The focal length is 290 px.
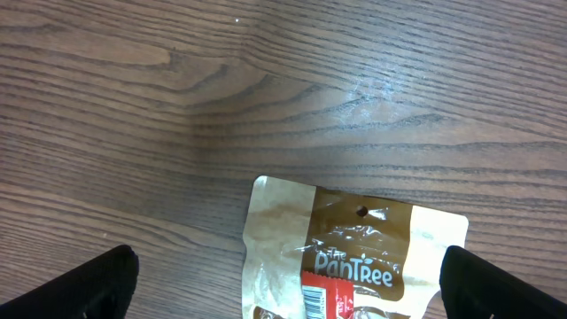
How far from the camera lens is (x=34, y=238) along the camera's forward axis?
0.225 meters

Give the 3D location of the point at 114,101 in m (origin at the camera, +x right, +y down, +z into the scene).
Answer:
(-0.118, -0.041, 0.198)

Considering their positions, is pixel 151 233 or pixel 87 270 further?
pixel 151 233

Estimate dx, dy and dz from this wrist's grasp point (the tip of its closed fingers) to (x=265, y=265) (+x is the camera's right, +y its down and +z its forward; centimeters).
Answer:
(-1.3, 4.0, 10.5)

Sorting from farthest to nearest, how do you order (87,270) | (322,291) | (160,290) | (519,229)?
(160,290) → (519,229) → (322,291) → (87,270)

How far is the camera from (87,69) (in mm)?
194

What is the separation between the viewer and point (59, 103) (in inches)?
7.89

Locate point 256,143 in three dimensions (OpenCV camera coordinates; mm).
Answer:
(-20, -11, 200)

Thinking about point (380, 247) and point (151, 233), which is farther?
point (151, 233)

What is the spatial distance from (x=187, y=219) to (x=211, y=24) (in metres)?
0.137

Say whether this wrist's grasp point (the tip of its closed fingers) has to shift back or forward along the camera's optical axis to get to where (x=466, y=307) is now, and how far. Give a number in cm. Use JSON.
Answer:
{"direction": "back", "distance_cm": 1.9}

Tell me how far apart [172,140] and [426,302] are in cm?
21.0

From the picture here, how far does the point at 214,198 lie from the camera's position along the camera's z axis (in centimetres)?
21.0

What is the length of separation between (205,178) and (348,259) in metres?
0.114

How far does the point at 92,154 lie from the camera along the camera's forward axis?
0.680ft

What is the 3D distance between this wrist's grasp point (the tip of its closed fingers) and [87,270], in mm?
55

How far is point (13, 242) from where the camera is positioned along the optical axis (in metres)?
0.226

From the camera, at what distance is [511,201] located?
0.200 metres

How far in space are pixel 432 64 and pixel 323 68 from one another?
70 mm

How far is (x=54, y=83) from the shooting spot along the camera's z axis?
0.198 m

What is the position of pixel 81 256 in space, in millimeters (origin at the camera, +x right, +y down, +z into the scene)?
(-161, 76, 226)

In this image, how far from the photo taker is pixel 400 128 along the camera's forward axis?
19.3 cm

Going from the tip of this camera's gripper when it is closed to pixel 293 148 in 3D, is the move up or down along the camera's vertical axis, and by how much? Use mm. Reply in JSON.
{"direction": "up", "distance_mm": 42}

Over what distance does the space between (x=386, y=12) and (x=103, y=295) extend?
0.653 feet

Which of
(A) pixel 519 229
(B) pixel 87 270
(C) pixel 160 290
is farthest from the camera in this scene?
(C) pixel 160 290

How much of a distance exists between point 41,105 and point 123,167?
7.1 centimetres

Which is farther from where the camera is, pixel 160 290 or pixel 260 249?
pixel 160 290
